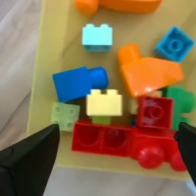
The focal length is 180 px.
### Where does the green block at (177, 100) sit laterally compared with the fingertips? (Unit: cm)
Roughly 7.5 cm right for the green block at (177, 100).

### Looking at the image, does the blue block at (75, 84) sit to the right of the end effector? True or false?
false

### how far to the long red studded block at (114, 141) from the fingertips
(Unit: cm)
Approximately 9.3 cm.

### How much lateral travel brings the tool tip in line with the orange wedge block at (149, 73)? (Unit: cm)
4.2 cm right or so.

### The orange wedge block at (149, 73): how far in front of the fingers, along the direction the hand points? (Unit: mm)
Around 97 mm forward.

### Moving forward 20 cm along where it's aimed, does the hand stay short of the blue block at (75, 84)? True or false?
false

